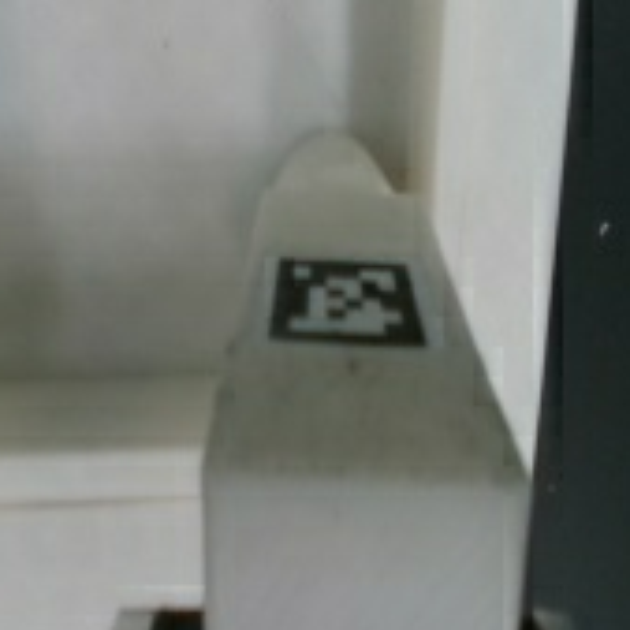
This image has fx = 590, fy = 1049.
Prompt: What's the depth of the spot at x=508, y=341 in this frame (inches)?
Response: The distance between the lens and the spot at x=508, y=341 is 5.1 inches.

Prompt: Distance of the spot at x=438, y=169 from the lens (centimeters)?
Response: The spot at x=438, y=169 sits 12.2 centimeters from the camera.

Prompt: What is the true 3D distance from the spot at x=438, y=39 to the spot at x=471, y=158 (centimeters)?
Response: Taking depth into account, the spot at x=438, y=39 and the spot at x=471, y=158 are 1.5 centimeters apart.

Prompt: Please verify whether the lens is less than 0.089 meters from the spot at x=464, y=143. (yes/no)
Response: No

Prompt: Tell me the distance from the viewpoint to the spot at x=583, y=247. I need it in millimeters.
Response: Measured from the camera, the spot at x=583, y=247 is 160 millimeters away.

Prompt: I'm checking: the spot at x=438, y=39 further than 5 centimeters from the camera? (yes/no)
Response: Yes

